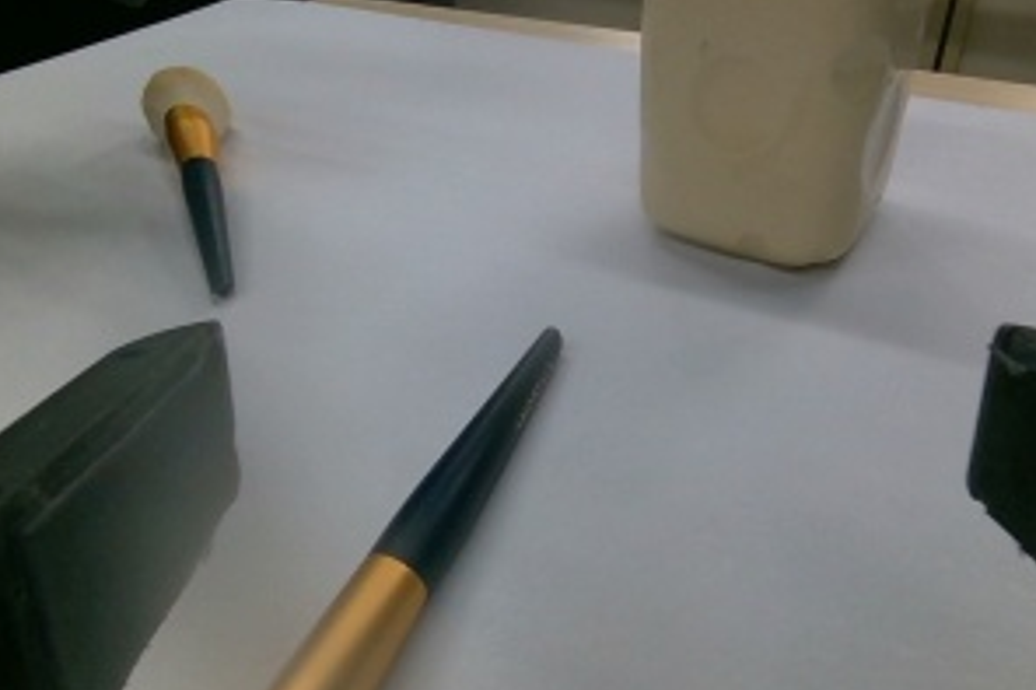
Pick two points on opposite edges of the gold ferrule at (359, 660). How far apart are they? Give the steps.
Physical span ~ 1.6 cm
Edge pixels: (317, 630), (382, 677)
Apparent span = sqrt((382 - 317)**2 + (677 - 630)**2) = 80 px
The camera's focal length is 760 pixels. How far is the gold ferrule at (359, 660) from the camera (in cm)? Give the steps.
Depth = focal length * physical span / apparent span = 760 * 1.6 / 80 = 15.2 cm
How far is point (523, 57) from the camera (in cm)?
48.8
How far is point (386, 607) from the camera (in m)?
0.16
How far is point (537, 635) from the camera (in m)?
0.17
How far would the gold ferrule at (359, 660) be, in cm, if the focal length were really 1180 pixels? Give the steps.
Depth = focal length * physical span / apparent span = 1180 * 1.6 / 80 = 23.6 cm
